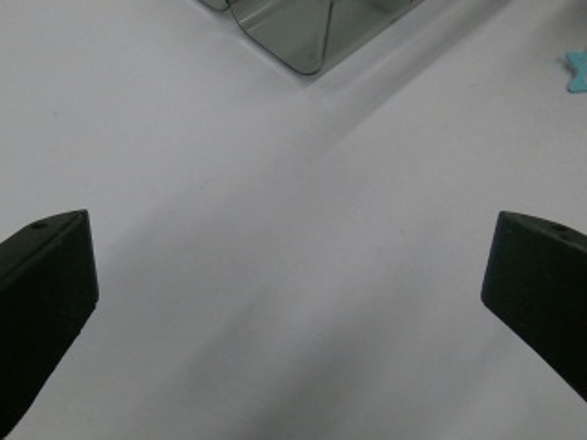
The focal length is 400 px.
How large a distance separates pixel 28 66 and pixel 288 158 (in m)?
0.14

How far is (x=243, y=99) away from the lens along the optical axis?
0.18 metres

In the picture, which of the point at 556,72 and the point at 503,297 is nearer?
the point at 503,297

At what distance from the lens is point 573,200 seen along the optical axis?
161 millimetres

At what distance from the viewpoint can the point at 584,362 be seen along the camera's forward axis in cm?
7.5

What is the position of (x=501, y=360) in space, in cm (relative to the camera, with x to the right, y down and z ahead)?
(6.7, 4.6, 13.4)

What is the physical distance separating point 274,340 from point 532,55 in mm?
176

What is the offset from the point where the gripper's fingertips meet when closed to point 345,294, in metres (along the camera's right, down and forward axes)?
(0.017, 0.024, 0.030)

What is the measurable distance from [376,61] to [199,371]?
0.508ft

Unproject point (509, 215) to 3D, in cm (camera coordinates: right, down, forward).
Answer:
(4.6, -0.1, 8.9)

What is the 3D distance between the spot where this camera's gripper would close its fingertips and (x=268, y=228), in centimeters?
4.1

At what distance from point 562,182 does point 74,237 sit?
0.17 metres

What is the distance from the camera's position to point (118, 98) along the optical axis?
0.18m

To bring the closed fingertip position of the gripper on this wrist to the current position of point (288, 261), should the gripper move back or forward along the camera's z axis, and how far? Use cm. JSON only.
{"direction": "forward", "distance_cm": 3.4}

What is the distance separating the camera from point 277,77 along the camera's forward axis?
0.18m

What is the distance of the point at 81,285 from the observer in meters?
0.08

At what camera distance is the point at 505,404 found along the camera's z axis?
0.422 feet

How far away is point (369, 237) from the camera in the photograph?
15.1cm

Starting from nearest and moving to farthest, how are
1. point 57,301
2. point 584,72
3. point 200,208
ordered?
point 57,301, point 200,208, point 584,72

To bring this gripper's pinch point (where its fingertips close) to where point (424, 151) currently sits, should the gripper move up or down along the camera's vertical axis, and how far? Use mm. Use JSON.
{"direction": "up", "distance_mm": 30}

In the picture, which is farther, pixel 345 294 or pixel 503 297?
pixel 345 294

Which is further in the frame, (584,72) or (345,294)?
(584,72)

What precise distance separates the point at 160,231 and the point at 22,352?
0.09 m

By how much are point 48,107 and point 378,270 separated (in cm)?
16.1

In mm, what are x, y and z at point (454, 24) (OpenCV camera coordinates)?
(78, -96, 201)

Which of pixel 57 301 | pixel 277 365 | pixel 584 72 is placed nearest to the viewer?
pixel 57 301

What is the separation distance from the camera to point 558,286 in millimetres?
78
